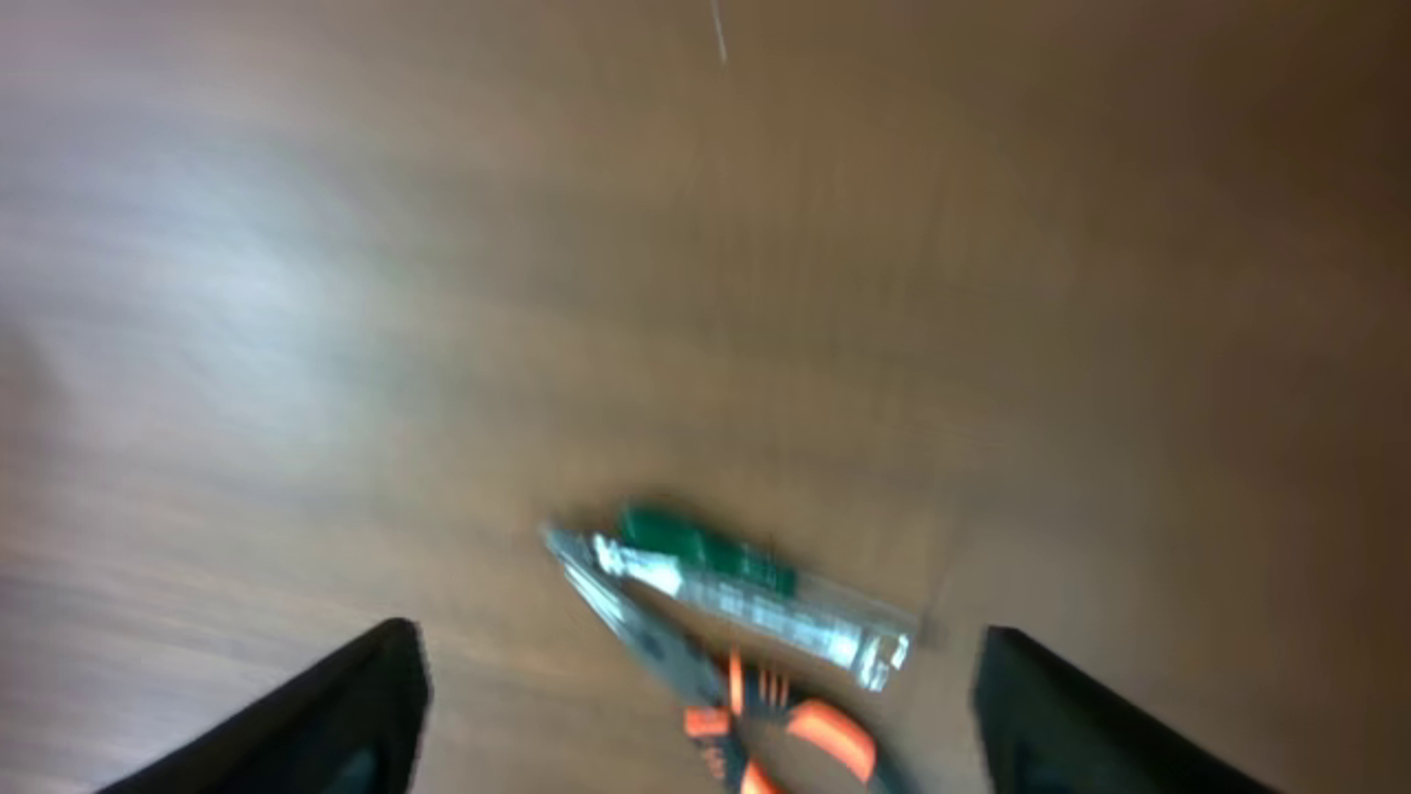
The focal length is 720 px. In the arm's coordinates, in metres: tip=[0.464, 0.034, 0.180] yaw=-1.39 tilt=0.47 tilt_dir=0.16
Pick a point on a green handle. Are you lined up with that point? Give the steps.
Green handle: at (658, 530)
Where the gripper would land: (695, 501)
Gap right in the image ~ -0.014 m
Gap up in the image ~ -0.011 m
Image right, in the arm's axes = (cos(yaw), sin(yaw)) = (cos(-1.39), sin(-1.39)) = (0.180, -0.984)
Image up, in the arm's axes = (-sin(yaw), cos(yaw)) = (0.984, 0.180)
Move = gap right * image right + gap up * image up = -0.014 * (0.180, -0.984) + (-0.011) * (0.984, 0.180) = (-0.013, 0.012) m
Target = tip + move = (0.464, 0.034) + (-0.013, 0.012) = (0.451, 0.046) m
Distance to move = sqrt((-0.013)**2 + 0.012**2) = 0.018 m
Lined up (within 0.02 m)? 0.018 < 0.02, so yes
